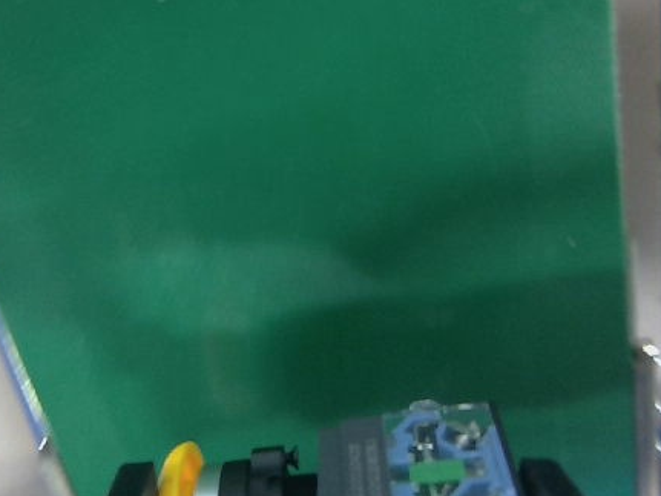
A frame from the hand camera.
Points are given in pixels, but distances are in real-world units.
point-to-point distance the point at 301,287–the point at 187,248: 0.034 m
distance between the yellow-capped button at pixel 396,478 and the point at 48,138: 0.122 m
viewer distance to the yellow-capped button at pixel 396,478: 0.144 m
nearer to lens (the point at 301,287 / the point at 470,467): the point at 470,467
